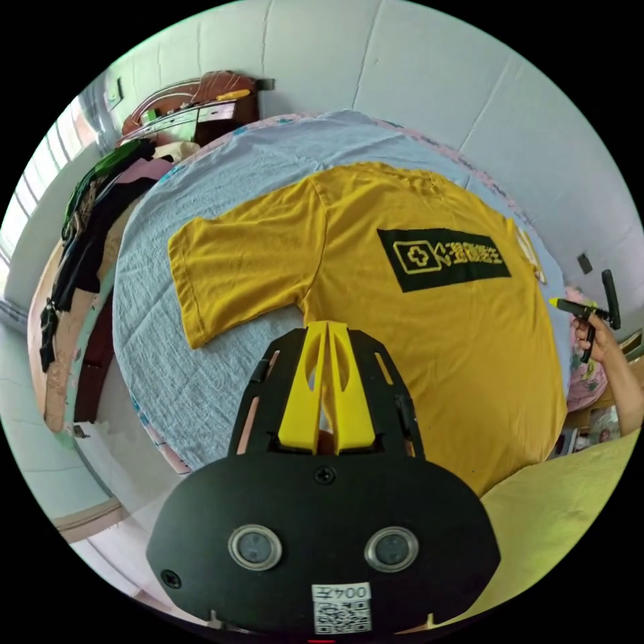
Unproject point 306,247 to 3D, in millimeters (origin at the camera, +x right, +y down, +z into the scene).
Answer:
(-29, -132, 300)

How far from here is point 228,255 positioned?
0.284 m

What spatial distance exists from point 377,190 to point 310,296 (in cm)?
32.2

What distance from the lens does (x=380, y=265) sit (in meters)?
0.308

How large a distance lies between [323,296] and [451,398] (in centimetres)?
26.2

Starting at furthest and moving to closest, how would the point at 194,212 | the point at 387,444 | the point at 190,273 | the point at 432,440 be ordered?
the point at 194,212
the point at 190,273
the point at 432,440
the point at 387,444

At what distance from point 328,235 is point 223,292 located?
0.654ft

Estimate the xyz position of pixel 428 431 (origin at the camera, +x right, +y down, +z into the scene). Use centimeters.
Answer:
(16.0, 15.8, 23.5)

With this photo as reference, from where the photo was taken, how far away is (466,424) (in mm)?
241

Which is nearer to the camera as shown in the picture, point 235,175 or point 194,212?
point 194,212

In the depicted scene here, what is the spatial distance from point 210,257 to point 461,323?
46.2 centimetres

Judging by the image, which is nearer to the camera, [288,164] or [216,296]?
[216,296]

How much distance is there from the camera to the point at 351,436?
0.203 ft

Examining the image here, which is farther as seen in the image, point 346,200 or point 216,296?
point 346,200

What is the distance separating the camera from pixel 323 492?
0.137 ft

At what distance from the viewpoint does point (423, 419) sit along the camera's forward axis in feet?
0.788

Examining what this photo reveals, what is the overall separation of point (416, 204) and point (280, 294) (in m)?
0.398

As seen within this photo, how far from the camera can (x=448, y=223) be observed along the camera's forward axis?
0.370m

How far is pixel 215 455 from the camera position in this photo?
7.96 inches

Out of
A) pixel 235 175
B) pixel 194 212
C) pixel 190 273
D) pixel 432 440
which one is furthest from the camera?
pixel 235 175

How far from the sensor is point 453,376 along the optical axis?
0.865 ft

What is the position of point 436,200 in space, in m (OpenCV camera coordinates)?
(0.310, -0.347, 0.397)

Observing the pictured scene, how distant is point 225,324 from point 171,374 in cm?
12.0
